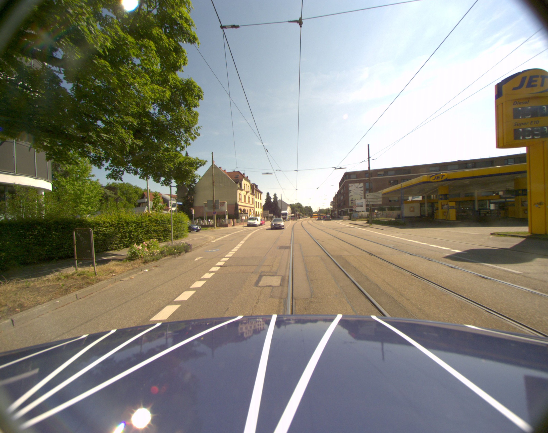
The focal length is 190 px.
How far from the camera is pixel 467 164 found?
198 ft

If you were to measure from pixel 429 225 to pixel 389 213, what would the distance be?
2692 cm

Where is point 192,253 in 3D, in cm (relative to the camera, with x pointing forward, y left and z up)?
(982, 420, -179)

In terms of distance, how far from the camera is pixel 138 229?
1105cm

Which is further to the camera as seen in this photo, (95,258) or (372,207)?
(372,207)

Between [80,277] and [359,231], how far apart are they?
18432mm

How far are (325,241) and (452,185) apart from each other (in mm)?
25403

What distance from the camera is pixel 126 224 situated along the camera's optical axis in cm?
1023

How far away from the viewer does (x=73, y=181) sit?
18.1 meters

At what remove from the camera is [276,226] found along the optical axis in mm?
25121

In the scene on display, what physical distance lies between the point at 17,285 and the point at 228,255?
603 cm

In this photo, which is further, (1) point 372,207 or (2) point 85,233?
(1) point 372,207

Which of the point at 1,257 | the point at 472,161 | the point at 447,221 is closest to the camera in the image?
the point at 1,257

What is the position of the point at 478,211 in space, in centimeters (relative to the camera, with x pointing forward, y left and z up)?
(3272, -3458, 115)

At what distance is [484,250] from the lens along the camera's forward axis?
7.94 meters

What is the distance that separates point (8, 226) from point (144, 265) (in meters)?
4.39

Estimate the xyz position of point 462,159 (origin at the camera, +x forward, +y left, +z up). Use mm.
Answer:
(60631, -59172, 18645)

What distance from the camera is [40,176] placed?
1378 cm

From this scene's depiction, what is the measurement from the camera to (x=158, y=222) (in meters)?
12.4

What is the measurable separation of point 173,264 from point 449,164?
8292 cm

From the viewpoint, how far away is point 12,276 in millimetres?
6098

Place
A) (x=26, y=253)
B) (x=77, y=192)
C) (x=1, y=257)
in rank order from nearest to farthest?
(x=1, y=257)
(x=26, y=253)
(x=77, y=192)
